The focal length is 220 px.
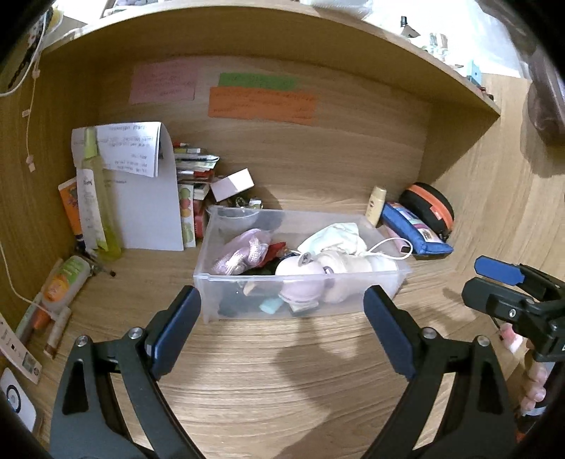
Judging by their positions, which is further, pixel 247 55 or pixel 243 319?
pixel 247 55

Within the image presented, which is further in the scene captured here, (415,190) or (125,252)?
(415,190)

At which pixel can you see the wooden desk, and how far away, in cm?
(283,381), 17.6 cm

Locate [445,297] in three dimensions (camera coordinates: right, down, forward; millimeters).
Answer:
(291, 124, 291)

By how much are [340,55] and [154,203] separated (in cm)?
39.4

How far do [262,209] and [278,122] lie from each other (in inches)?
7.35

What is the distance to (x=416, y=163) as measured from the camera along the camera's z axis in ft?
1.552

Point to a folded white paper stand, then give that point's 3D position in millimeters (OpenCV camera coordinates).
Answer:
(148,198), at (-207, -47, 290)

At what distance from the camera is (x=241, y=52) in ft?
0.963

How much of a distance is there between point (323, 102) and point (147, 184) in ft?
1.178

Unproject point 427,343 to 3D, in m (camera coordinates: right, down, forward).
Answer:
(0.054, 0.043, 0.059)

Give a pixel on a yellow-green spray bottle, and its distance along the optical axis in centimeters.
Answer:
(99,198), 23.8 centimeters

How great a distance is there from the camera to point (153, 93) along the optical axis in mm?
307

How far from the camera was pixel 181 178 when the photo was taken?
0.297 metres

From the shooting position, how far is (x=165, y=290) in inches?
10.17

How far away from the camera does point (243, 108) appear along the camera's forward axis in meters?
0.365

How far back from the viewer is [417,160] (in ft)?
1.538

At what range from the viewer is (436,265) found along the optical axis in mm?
380

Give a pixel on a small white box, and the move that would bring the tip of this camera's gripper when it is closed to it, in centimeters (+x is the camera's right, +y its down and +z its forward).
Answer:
(233, 184), offset (-8.3, -11.1, 23.1)

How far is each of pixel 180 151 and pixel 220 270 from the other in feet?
0.766

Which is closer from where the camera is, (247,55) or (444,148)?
(247,55)
